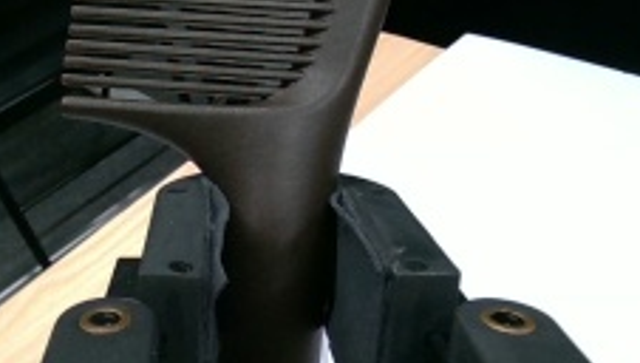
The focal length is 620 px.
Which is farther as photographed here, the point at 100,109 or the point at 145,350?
the point at 100,109

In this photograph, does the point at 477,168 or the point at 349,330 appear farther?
the point at 477,168

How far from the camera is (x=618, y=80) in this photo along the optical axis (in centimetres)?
48.6

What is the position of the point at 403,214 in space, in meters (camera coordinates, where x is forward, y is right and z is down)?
(0.097, 0.012, 0.005)

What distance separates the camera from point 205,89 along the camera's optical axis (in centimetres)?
9.9

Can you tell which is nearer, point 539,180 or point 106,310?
point 106,310

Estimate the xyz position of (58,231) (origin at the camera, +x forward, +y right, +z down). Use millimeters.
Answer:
(1288, -578, 107)

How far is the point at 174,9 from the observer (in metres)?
0.10

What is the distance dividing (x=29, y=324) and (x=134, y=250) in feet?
0.26

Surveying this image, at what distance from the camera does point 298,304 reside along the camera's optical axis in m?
0.10

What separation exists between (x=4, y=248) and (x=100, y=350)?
1383mm

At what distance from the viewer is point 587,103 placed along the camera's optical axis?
0.47m

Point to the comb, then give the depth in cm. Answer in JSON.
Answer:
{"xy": [253, 43], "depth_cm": 9.9}

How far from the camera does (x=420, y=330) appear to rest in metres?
0.08

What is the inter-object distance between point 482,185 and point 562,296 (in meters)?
0.09

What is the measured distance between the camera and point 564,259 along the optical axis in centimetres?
36.2

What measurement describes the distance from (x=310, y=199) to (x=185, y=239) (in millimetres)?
24

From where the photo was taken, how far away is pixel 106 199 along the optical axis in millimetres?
1358
